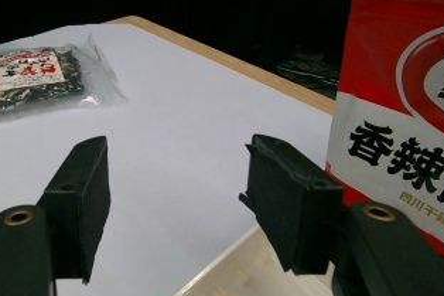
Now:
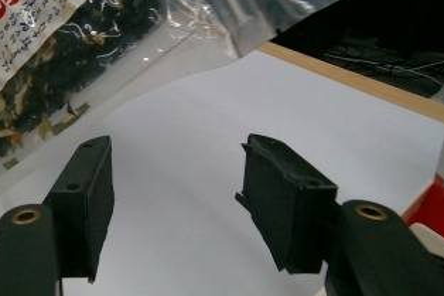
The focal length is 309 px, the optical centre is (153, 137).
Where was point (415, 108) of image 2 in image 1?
[332, 112]
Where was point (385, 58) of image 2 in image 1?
[329, 73]
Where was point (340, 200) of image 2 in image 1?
hidden
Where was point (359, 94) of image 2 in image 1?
[287, 98]
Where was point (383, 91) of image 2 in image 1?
[309, 96]
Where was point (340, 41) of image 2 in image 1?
[291, 56]
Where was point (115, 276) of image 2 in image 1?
hidden
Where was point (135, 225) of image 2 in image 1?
hidden
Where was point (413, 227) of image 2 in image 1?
hidden
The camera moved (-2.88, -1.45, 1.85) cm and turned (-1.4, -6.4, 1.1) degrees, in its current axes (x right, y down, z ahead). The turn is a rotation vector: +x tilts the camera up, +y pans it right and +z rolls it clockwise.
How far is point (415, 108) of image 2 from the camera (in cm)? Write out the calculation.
Same point in image 1: (332, 112)
Lens distortion: small
Corrected for the turn = (332, 112) rotated by (1.4, 6.4, -1.1) degrees = (381, 98)
Parallax in x = 381 - 415 = -34 px
Pixels from centre = 381 - 153 = 228 px
Depth = (focal length * move right - pixels from centre * move ahead) / parallax = (309 * (-2.88) - 228 * 1.85) / (-34) = (-889.92 - 421.8) / (-34) = -1311.72 / (-34) = 38.6 cm
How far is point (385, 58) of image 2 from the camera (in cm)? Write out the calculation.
Same point in image 1: (329, 73)
Lens distortion: small
Corrected for the turn = (329, 73) rotated by (1.4, 6.4, -1.1) degrees = (378, 56)
Parallax in x = 378 - 385 = -7 px, too small to triangulate
Depth by eye: about 172.4 cm
